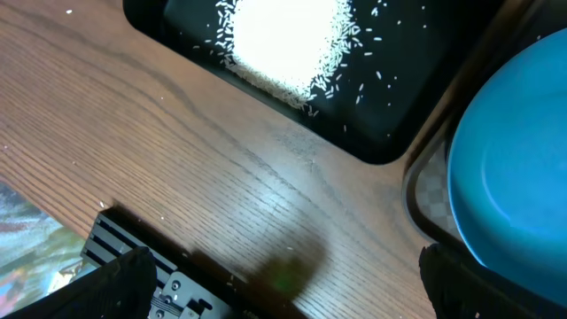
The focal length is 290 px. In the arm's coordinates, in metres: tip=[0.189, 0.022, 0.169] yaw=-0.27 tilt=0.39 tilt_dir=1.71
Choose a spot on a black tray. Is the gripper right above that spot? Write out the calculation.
Black tray: pixel (420, 53)
Where the gripper would land: (316, 177)
Error right in the image ~ 0.087 m
Error up in the image ~ 0.111 m
Image right, in the arm's axes = (cos(yaw), sin(yaw)) = (cos(-0.27), sin(-0.27)) = (0.964, -0.267)
Image up, in the arm's axes = (-sin(yaw), cos(yaw)) = (0.267, 0.964)
Move = error right * image right + error up * image up = 0.087 * (0.964, -0.267) + 0.111 * (0.267, 0.964) = (0.114, 0.084) m
New position = tip + move = (0.189, 0.022) + (0.114, 0.084) = (0.303, 0.106) m
Length of the move = sqrt(0.114**2 + 0.084**2) = 0.142 m
Lined up (within 0.02 m)? 0.142 >= 0.02, so no
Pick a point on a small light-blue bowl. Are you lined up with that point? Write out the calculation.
Small light-blue bowl: pixel (507, 181)
Where the gripper would land: (316, 177)
Error right in the image ~ 0.161 m
Error up in the image ~ 0.004 m
Image right, in the arm's axes = (cos(yaw), sin(yaw)) = (cos(-0.27), sin(-0.27)) = (0.964, -0.267)
Image up, in the arm's axes = (-sin(yaw), cos(yaw)) = (0.267, 0.964)
Move = error right * image right + error up * image up = 0.161 * (0.964, -0.267) + 0.004 * (0.267, 0.964) = (0.156, -0.039) m
New position = tip + move = (0.189, 0.022) + (0.156, -0.039) = (0.345, -0.017) m
Length of the move = sqrt(0.156**2 + (-0.039)**2) = 0.161 m
Lined up (within 0.02 m)? 0.161 >= 0.02, so no
